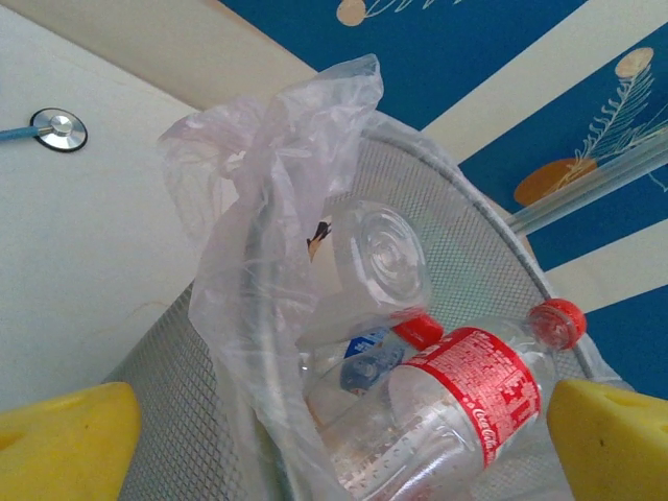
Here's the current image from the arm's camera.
sideways alignment to the bag seen at (261, 241)	left by 0.021 meters
sideways alignment to the red-labelled bottle seen at (471, 396)	right by 0.060 meters
approach-axis distance from the fingertips to the red-labelled bottle seen at (471, 396)	0.069 meters
EE vertical move in image to aim at the bag seen at (261, 241)	up
depth reading for the bag seen at (261, 241)	0.109 meters
